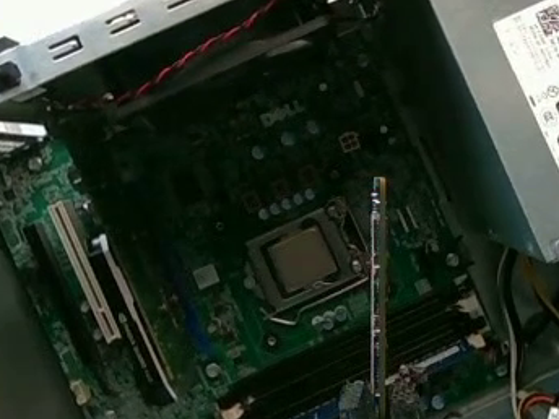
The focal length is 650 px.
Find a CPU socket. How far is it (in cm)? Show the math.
Position in the image: (306, 259)
Edges: (256, 280), (350, 239)
Size in the image = sqrt((350 - 256)^2 + (280 - 239)^2) = 103 px
Actual size: about 6.0 cm
Depth = focal length * actual size / size in the image = 650 * 6.0 / 103 = 37.9 cm
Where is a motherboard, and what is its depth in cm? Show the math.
Position in the image: (187, 237)
Edges: (51, 341), (442, 199)
Size in the image = sqrt((442 - 51)^2 + (341 - 199)^2) = 416 px
Actual size: about 24.6 cm
Depth = focal length * actual size / size in the image = 650 * 24.6 / 416 = 38.4 cm
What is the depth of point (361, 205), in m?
0.385
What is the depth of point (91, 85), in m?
0.252
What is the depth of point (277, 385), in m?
0.377
